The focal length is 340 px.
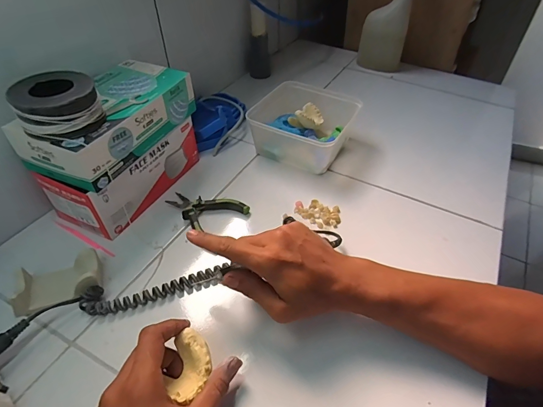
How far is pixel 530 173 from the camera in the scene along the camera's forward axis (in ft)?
5.64

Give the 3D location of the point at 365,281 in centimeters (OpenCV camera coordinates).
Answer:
(9.7, 8.1, 34.8)

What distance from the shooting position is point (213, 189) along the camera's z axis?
540 mm

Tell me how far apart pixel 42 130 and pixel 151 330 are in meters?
0.24

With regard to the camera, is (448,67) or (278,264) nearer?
(278,264)

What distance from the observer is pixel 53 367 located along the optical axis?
1.202 feet

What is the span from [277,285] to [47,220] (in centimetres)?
36.6

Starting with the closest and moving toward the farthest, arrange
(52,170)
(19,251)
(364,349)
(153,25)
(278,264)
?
(278,264) < (364,349) < (52,170) < (19,251) < (153,25)

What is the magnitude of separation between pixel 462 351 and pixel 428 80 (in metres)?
0.70

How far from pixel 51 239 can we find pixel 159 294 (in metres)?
0.21

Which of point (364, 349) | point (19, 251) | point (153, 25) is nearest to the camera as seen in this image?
point (364, 349)

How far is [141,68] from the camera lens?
510 mm

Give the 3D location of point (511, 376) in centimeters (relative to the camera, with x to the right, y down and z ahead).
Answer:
(23.3, 16.8, 32.1)

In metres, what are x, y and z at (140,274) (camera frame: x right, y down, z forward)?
(-0.163, 0.089, 0.439)

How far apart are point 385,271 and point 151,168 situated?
1.117 feet

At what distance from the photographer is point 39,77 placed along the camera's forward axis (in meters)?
0.40

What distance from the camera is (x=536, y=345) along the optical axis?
30.9 cm

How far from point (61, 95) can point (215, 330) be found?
30.1cm

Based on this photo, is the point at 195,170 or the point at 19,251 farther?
the point at 195,170

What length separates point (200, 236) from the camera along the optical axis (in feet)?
1.19

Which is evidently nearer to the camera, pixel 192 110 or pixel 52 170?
pixel 52 170

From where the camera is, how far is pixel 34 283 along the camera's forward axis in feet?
1.38

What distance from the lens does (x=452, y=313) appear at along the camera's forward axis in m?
0.33
